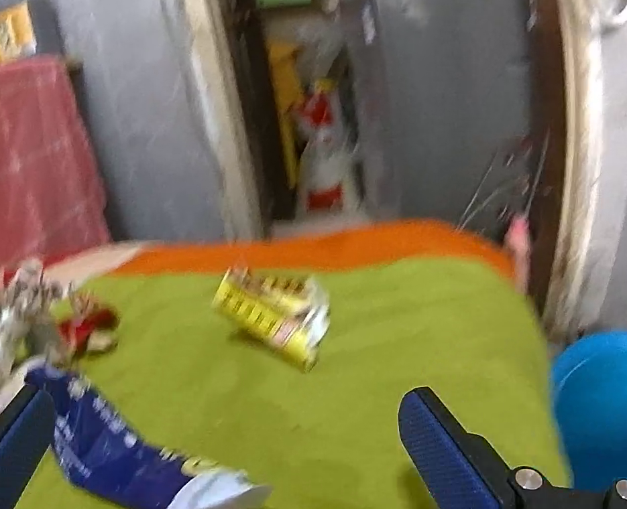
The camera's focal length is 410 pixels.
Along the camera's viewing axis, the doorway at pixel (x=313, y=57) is 154.4 centimetres out.
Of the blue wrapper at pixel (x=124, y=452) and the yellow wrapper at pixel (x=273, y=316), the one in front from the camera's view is the blue wrapper.
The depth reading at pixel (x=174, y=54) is 60.9 centimetres.
